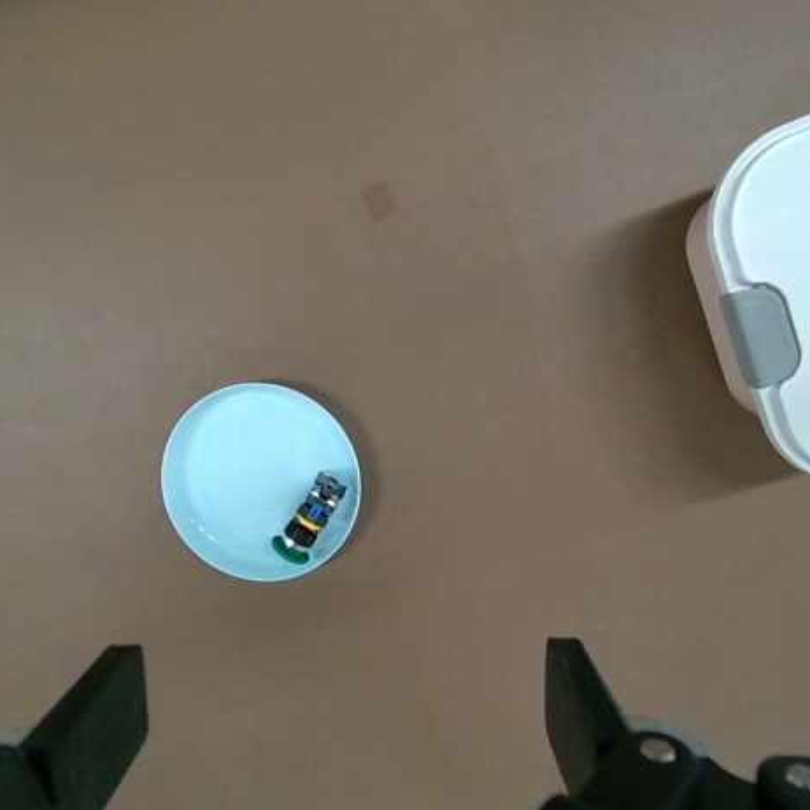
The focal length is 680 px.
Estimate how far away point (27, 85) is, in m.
0.60
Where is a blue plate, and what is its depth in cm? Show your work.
Position in the image: (249, 447)
Edge pixels: (162, 483), (360, 483)
Apparent size = 360 - 162 = 198 px
True size ~ 18.4 cm
Depth = focal length * true size / apparent size = 680 * 18.4 / 198 = 63.2 cm
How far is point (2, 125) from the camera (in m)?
0.61
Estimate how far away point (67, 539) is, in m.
0.66
